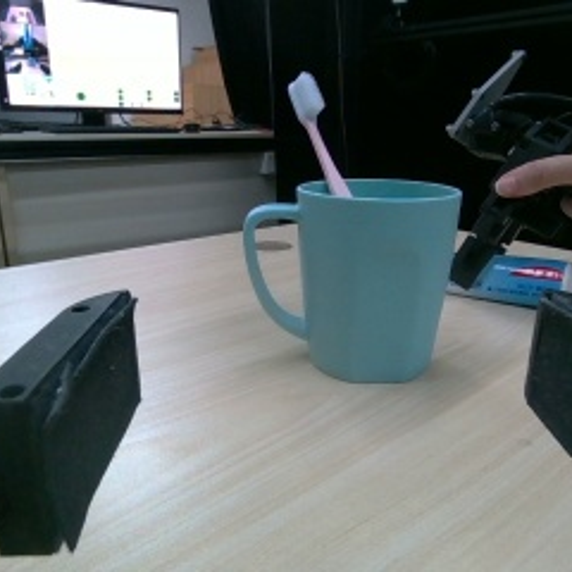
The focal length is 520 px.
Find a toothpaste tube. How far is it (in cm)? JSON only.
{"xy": [518, 280], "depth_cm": 38.5}
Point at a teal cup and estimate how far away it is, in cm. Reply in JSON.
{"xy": [377, 237], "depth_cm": 24.6}
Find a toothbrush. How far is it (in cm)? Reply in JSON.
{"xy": [303, 89], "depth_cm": 31.2}
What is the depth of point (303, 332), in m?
0.298
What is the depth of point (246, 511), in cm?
18.8
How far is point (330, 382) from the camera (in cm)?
28.2
